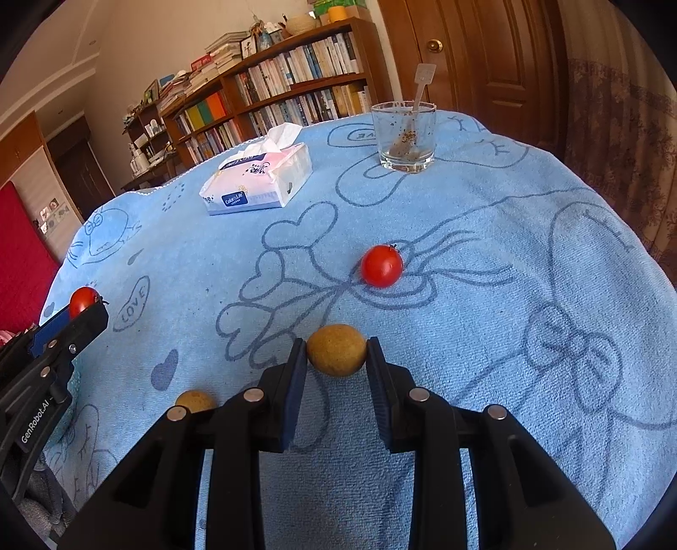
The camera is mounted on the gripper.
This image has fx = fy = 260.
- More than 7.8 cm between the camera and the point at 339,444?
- Yes.
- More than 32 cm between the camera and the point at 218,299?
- No.
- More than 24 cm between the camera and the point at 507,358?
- No.
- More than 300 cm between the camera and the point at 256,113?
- No.
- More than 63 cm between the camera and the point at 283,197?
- No.
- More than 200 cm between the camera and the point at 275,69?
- No.
